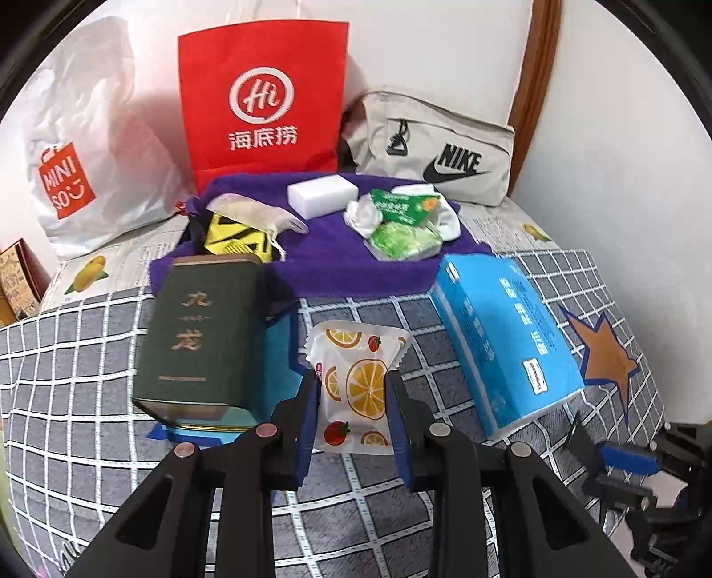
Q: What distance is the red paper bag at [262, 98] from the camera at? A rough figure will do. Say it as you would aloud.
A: Eleven inches.
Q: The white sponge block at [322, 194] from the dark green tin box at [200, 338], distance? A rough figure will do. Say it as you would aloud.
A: Ten inches.
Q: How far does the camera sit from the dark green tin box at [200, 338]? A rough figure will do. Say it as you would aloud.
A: Six inches.
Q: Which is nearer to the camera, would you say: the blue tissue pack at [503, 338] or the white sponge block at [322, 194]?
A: The blue tissue pack.
